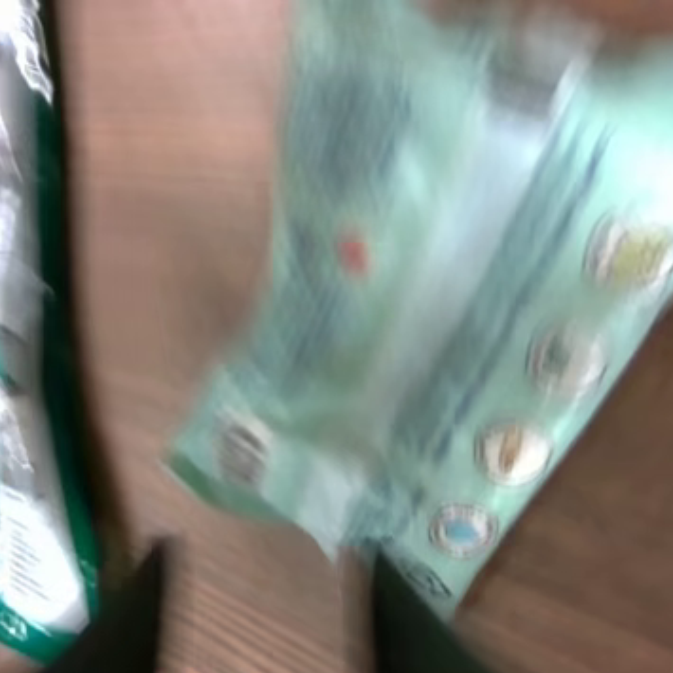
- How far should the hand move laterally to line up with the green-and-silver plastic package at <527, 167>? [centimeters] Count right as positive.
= 4.9
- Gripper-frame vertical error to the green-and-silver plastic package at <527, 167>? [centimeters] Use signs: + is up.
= 5.3
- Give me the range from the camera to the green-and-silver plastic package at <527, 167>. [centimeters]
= 11.4
